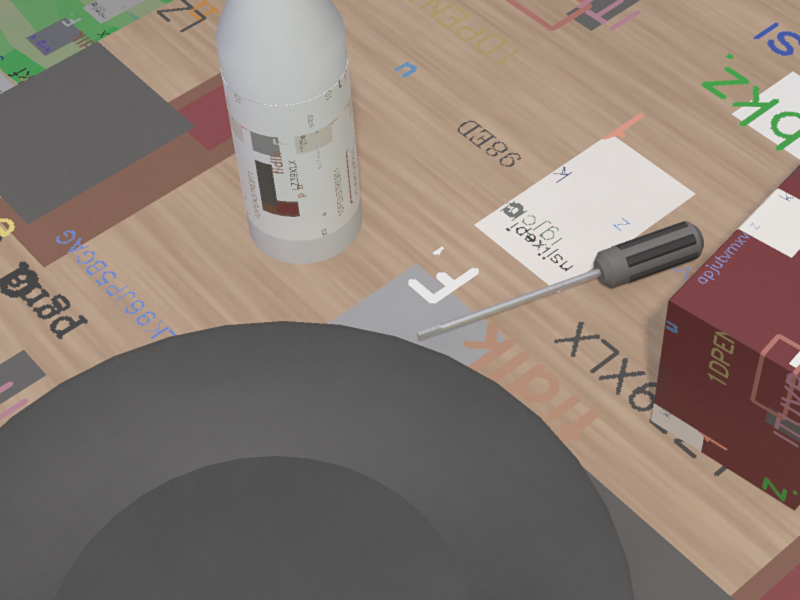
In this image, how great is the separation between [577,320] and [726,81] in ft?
0.535

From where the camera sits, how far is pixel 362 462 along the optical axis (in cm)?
58.5

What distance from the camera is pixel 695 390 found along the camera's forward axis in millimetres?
564

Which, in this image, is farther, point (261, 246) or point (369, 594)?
point (261, 246)

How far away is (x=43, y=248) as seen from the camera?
0.671 metres

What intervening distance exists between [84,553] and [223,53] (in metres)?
0.195

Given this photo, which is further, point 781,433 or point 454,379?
point 454,379

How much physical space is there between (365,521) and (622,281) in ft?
0.499

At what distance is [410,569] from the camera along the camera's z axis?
0.556 m

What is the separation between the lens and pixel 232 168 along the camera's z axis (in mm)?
697

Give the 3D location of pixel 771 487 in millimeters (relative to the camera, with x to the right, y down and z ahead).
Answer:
(138, 70, 569)

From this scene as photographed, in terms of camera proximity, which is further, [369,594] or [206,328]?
[206,328]

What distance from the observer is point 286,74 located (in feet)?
1.889

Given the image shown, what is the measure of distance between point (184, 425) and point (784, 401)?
22.6 cm

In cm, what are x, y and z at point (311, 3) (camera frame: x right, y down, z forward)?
(-3.3, -11.0, 57.0)

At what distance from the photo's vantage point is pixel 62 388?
23.57 inches

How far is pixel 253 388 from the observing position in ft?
1.974

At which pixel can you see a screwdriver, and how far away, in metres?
(611, 268), 0.629 metres
